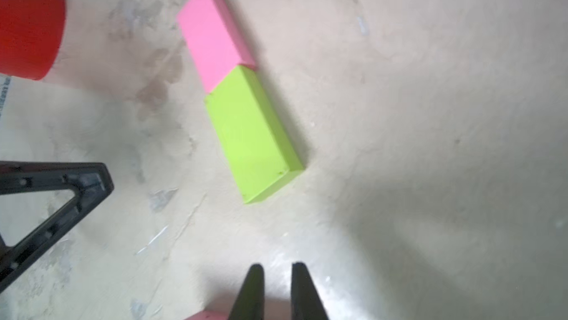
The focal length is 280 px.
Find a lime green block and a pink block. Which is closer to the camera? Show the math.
Lime green block: pixel (263, 161), depth ≈ 13.1 cm
Pink block: pixel (216, 44), depth ≈ 15.7 cm
Depths: 13.1 < 15.7
Closer: lime green block
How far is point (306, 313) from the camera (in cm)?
7.2
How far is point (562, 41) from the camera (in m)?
0.093
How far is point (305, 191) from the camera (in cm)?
13.4
